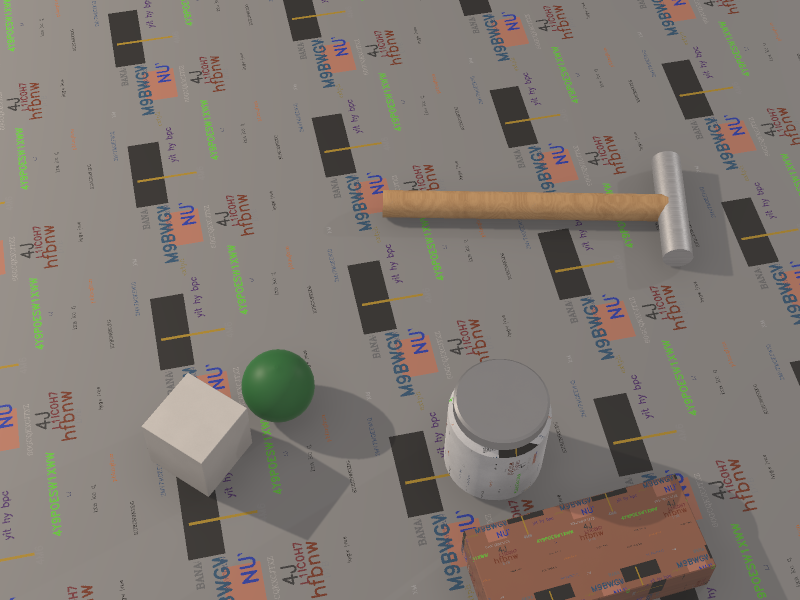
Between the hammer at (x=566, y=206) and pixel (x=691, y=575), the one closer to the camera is pixel (x=691, y=575).
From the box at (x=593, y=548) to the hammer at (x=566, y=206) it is 33.4 cm.
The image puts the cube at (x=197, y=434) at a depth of 109.4 cm.
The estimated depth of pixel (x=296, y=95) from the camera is 136.3 cm.
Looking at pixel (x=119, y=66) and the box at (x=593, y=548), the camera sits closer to the box at (x=593, y=548).
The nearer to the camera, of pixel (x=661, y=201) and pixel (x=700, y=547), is pixel (x=700, y=547).
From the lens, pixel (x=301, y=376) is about 113.2 cm away.
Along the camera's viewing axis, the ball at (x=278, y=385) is 112.2 cm out.
